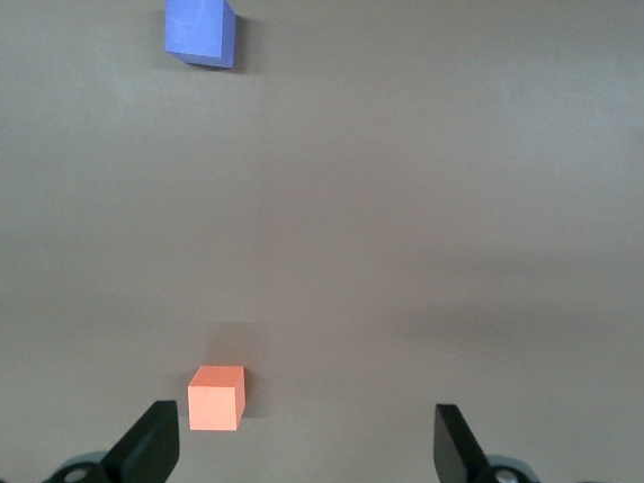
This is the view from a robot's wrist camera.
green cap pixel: Green cap not visible
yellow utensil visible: N
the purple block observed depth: 0.47 m
